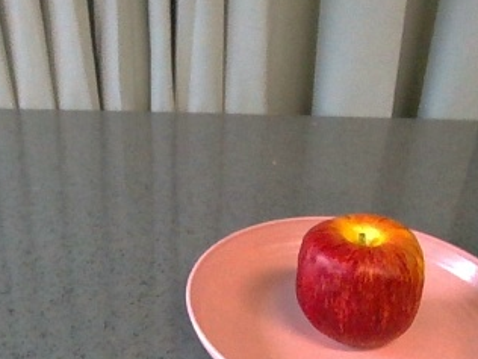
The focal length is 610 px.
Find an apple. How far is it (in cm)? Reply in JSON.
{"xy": [362, 279], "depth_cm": 30.1}
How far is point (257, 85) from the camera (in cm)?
70.6
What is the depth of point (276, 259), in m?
0.41
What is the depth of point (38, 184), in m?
0.54
